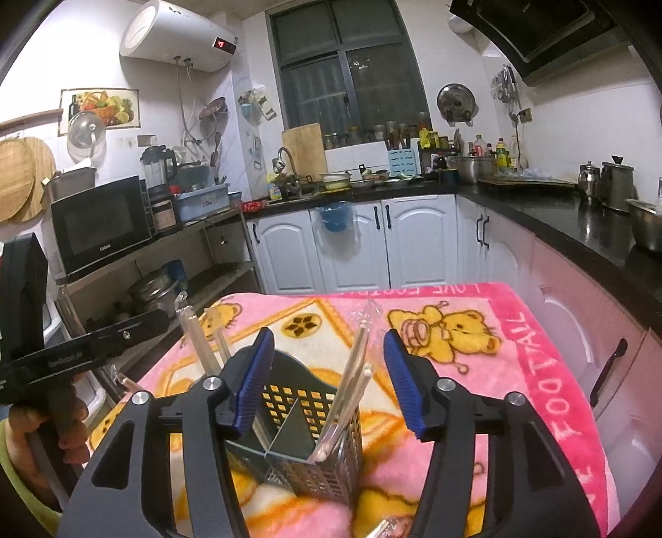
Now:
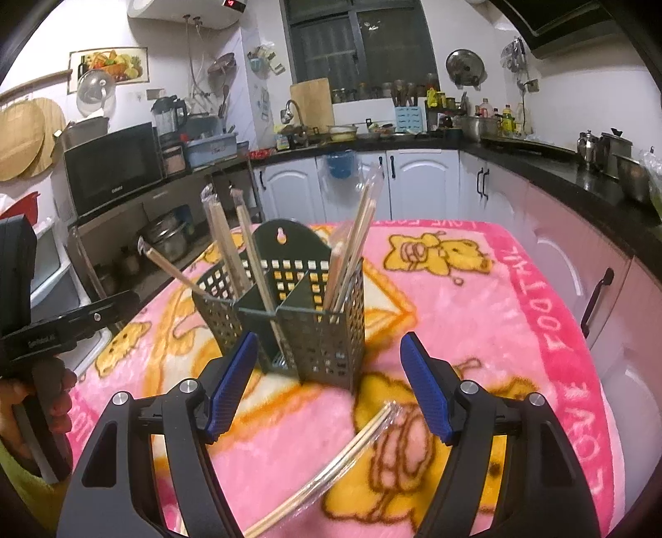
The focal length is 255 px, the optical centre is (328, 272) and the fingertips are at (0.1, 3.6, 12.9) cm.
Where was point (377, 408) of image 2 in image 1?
[375, 523]
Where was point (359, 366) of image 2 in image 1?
[356, 483]
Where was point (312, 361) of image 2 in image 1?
[307, 484]
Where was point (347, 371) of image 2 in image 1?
[343, 493]
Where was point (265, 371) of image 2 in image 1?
[260, 481]
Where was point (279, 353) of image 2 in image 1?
[272, 470]
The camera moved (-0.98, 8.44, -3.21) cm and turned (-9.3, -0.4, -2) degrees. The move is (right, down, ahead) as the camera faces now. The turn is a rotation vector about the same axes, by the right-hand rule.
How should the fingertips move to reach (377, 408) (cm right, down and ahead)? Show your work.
Same point in image 1: (375, 523)
Lens distortion: too large to triangulate
Depth by eye ≈ 22.5 cm
Right of the camera ≈ 4.9 cm
Down from the camera ≈ 13.6 cm
Offset = (right, down, depth) - fingertips = (4.9, 13.6, 22.5) - (0.1, 3.6, 12.9) = (4.8, 10.0, 9.6) cm
Between the fingers? no
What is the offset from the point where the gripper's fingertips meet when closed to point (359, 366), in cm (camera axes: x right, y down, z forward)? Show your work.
Same point in image 1: (356, 483)
Lens distortion: too large to triangulate
Depth by eye ≈ 26.7 cm
Right of the camera ≈ 3.5 cm
Down from the camera ≈ 10.5 cm
Offset = (right, down, depth) - fingertips = (3.5, 10.5, 26.7) - (0.1, 3.6, 12.9) = (3.4, 6.9, 13.8) cm
Between the fingers? no
